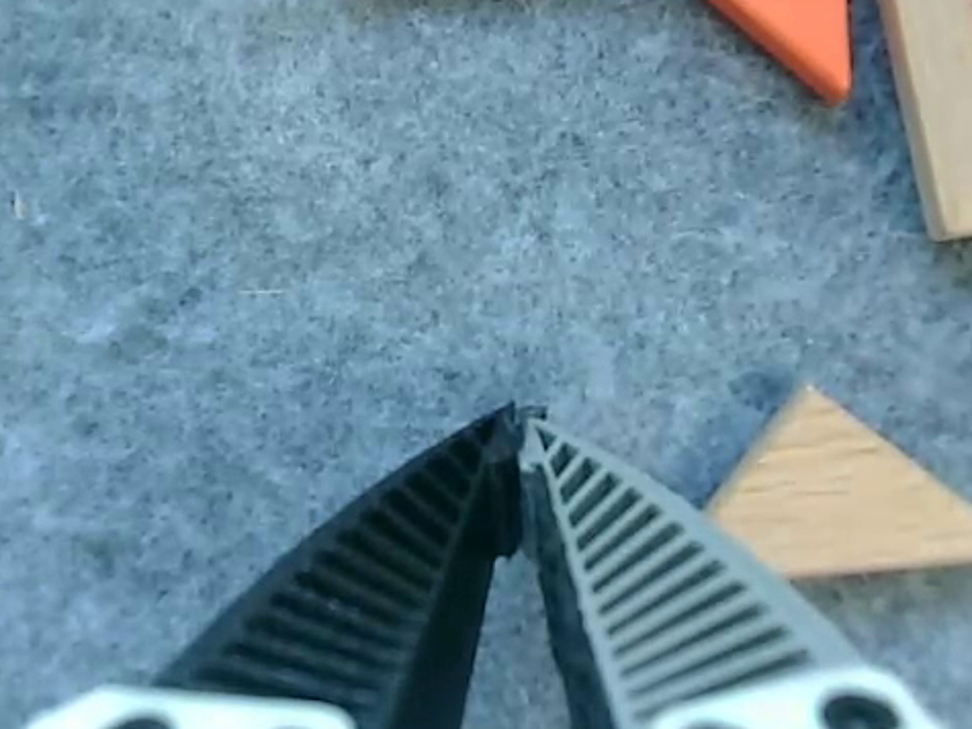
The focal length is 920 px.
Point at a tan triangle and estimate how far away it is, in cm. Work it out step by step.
Position in the image: (821, 498)
Edges: (836, 574), (917, 466)
Size in the image = √((917 - 836)² + (574 - 466)²) = 135 px
True size ≈ 1.7 cm
Depth = focal length · true size / size in the image = 920 · 1.7 / 135 = 11.6 cm
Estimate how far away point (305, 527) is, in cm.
13.1
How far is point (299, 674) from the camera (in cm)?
8.4
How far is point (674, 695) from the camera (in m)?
0.079
